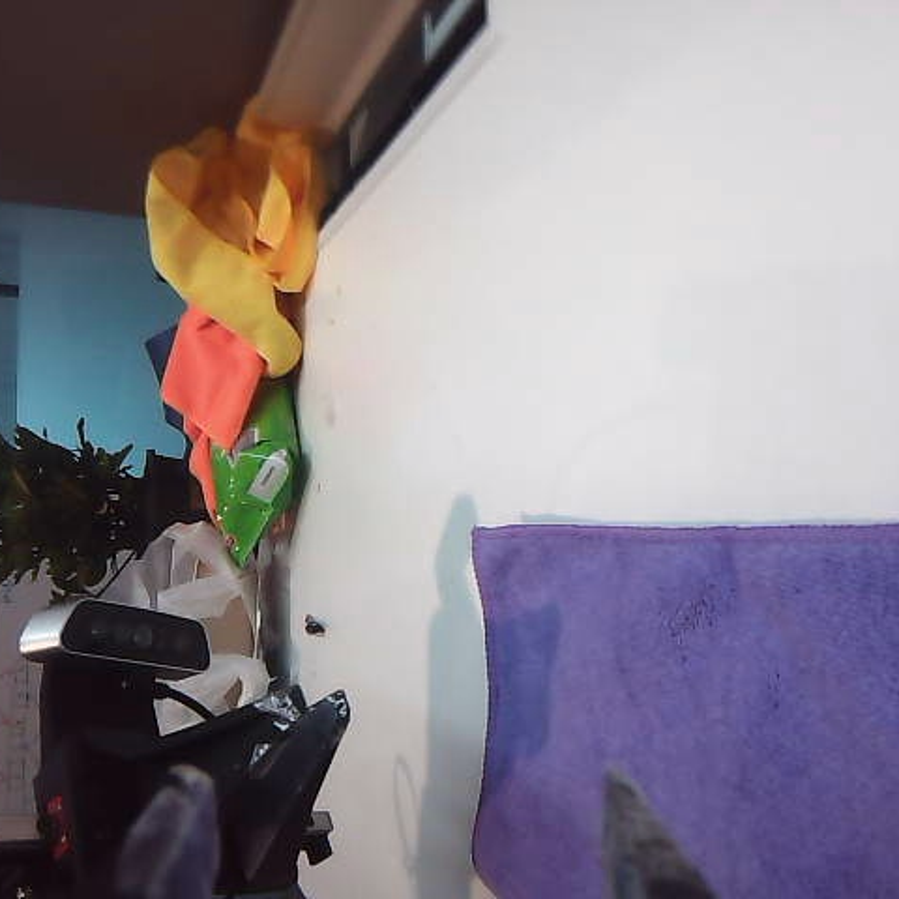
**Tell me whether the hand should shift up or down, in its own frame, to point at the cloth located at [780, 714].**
down

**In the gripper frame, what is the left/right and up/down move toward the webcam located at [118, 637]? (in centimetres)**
left by 14.5 centimetres / down by 16.4 centimetres

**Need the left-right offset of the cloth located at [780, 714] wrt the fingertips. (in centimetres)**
right by 8.2 centimetres

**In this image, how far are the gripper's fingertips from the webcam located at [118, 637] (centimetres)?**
28.9 centimetres

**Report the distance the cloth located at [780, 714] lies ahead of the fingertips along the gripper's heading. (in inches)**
3.7 inches

